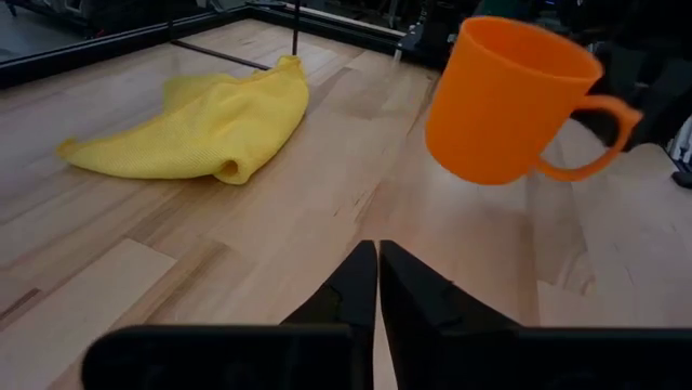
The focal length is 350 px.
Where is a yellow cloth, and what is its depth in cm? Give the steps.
Pixel: (222, 129)
Edge pixels: (64, 159), (304, 112)
Size in pixels = √((304 − 64)² + (159 − 112)²) = 245 px
True size ≈ 21.6 cm
Depth = focal length × true size ÷ size in pixels = 350 × 21.6 ÷ 245 = 30.9 cm
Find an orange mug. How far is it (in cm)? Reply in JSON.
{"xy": [520, 76], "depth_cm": 19.2}
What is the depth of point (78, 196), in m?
0.257
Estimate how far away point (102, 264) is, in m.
0.216
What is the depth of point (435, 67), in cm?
61.5
